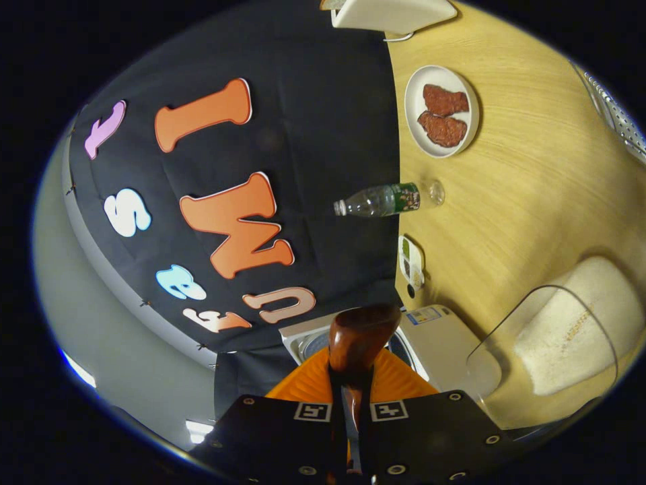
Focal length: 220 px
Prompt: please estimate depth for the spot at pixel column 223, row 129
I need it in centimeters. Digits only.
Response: 47

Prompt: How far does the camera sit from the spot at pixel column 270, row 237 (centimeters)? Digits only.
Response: 71

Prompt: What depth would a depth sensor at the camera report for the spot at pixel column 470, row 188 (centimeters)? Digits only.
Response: 29

